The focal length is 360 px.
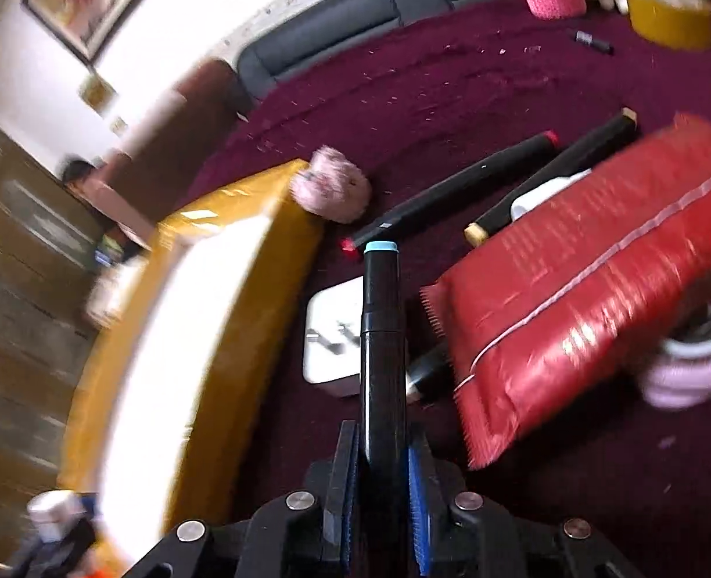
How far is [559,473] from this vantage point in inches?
3.88

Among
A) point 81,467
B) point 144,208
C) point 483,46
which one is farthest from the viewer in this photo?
point 144,208

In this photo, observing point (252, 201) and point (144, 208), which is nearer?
point (252, 201)

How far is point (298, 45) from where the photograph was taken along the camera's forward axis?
4.124ft

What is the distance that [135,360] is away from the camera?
0.32 metres

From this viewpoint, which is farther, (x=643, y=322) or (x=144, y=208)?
(x=144, y=208)

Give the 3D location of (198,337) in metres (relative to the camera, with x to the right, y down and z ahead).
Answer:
(-0.126, 0.035, 0.265)

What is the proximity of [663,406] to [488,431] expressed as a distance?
7.0 cm

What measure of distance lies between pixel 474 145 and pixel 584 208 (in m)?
0.14

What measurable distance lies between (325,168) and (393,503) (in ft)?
0.64

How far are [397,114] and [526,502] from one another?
0.31m

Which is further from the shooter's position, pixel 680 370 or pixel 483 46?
pixel 483 46

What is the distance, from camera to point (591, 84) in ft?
0.65

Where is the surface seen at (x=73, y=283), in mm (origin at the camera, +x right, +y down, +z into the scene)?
(-2430, -155, 2382)

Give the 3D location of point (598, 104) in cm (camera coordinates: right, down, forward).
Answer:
(16.4, -13.8, 18.4)

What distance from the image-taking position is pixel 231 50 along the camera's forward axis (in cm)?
152.0

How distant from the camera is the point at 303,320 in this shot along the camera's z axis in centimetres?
21.2

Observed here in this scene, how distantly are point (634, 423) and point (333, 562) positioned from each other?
0.11 m

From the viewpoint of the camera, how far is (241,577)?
48mm

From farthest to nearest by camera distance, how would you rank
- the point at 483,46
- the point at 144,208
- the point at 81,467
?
the point at 144,208 > the point at 483,46 > the point at 81,467

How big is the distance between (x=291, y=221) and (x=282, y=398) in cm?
10.9

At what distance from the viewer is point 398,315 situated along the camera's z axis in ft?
0.41

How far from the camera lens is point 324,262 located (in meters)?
0.23
